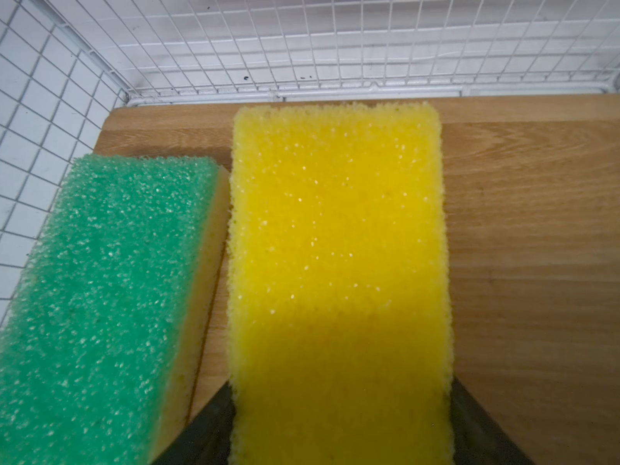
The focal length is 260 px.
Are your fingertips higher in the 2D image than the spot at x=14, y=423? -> Yes.
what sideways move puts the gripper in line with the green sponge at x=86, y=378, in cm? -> For the green sponge at x=86, y=378: 8.9 cm left.
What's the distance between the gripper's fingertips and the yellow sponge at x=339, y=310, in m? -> Close to 0.035 m.
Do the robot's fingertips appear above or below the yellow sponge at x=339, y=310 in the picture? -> In the picture, the robot's fingertips are below the yellow sponge at x=339, y=310.
